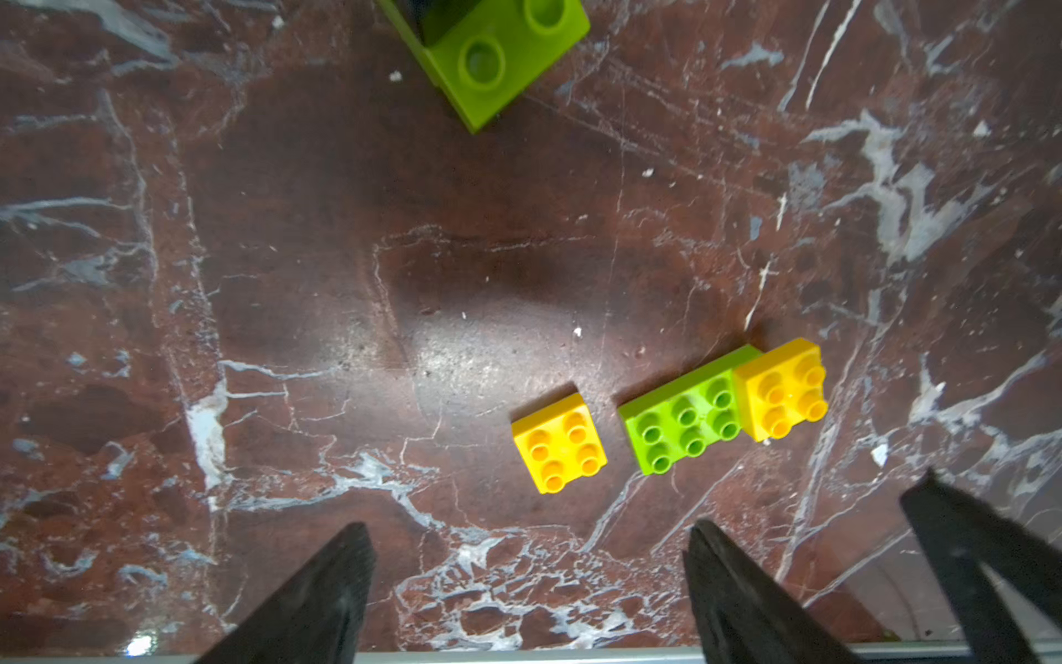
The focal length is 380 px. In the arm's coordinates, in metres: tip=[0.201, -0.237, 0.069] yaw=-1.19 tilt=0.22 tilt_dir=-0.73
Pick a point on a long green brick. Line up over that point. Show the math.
Long green brick: at (681, 425)
Going straight down, the gripper lands at: (500, 406)
Error right in the image ≈ 0.072 m
Error up in the image ≈ -0.007 m
Image right, in the arm's axes = (cos(yaw), sin(yaw)) = (cos(-1.19), sin(-1.19)) = (0.372, -0.928)
Image up, in the arm's axes = (-sin(yaw), cos(yaw)) = (0.928, 0.372)
Move = error right * image right + error up * image up = 0.072 * (0.372, -0.928) + (-0.007) * (0.928, 0.372) = (0.020, -0.069) m
Target = tip + move = (0.201, -0.237) + (0.020, -0.069) = (0.221, -0.306) m
Distance to move = sqrt(0.020^2 + (-0.069)^2) = 0.072 m
Already lined up (within 0.02 m)? 0.072 >= 0.02, so no
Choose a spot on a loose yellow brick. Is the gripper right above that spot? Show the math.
Loose yellow brick: at (559, 446)
Going straight down, the gripper lands at: (500, 406)
Error right in the image ≈ 0.022 m
Error up in the image ≈ -0.014 m
Image right, in the arm's axes = (cos(yaw), sin(yaw)) = (cos(-1.19), sin(-1.19)) = (0.372, -0.928)
Image up, in the arm's axes = (-sin(yaw), cos(yaw)) = (0.928, 0.372)
Move = error right * image right + error up * image up = 0.022 * (0.372, -0.928) + (-0.014) * (0.928, 0.372) = (-0.005, -0.026) m
Target = tip + move = (0.201, -0.237) + (-0.005, -0.026) = (0.196, -0.263) m
Distance to move = sqrt((-0.005)^2 + (-0.026)^2) = 0.026 m
Lined up (within 0.02 m)? 0.026 >= 0.02, so no
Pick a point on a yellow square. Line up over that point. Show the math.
Yellow square: at (783, 389)
Going straight down, the gripper lands at: (500, 406)
Error right in the image ≈ 0.110 m
Error up in the image ≈ 0.008 m
Image right, in the arm's axes = (cos(yaw), sin(yaw)) = (cos(-1.19), sin(-1.19)) = (0.372, -0.928)
Image up, in the arm's axes = (-sin(yaw), cos(yaw)) = (0.928, 0.372)
Move = error right * image right + error up * image up = 0.110 * (0.372, -0.928) + 0.008 * (0.928, 0.372) = (0.048, -0.099) m
Target = tip + move = (0.201, -0.237) + (0.048, -0.099) = (0.249, -0.336) m
Distance to move = sqrt(0.048^2 + (-0.099)^2) = 0.110 m
Already lined up (within 0.02 m)? 0.110 >= 0.02, so no
